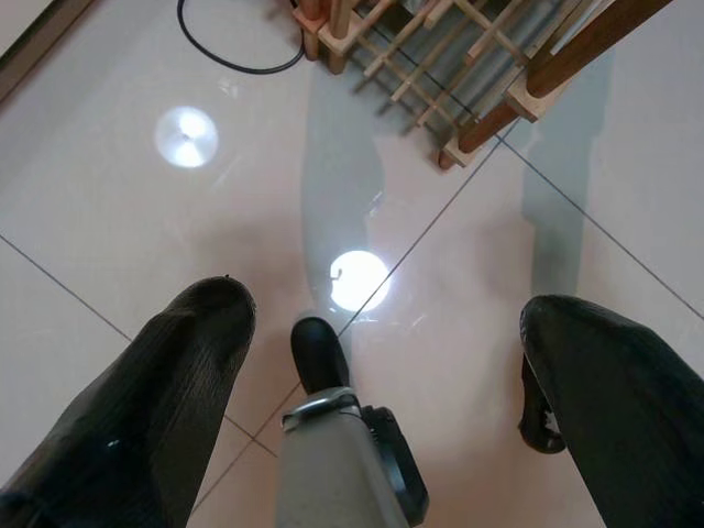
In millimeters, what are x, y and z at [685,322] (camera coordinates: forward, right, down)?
(696, 513, 87)

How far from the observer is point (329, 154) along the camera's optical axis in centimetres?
64.9

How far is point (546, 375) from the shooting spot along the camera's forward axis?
95mm

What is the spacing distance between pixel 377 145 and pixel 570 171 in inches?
11.68

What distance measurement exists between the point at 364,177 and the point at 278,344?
27.4cm

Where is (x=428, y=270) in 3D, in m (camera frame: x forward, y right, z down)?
(0.673, 0.108, 0.005)

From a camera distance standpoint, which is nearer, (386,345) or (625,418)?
(625,418)

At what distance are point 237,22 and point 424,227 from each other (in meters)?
0.395

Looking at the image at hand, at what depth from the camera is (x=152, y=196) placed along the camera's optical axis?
61.8 cm

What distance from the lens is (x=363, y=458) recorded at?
248 millimetres

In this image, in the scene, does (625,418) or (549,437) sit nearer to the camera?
(625,418)

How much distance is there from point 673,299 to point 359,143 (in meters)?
0.542

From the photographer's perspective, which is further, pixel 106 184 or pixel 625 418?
pixel 106 184

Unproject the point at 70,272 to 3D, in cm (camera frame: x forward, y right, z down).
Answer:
(61.2, -39.0, 0.7)

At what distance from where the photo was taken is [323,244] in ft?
2.151

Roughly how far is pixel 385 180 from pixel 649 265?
16.82 inches

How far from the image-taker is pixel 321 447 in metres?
0.267

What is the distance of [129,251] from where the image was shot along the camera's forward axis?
61.4cm

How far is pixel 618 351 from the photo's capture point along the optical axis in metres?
0.071

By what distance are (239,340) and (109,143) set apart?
62.9 centimetres

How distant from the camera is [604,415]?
0.247 feet
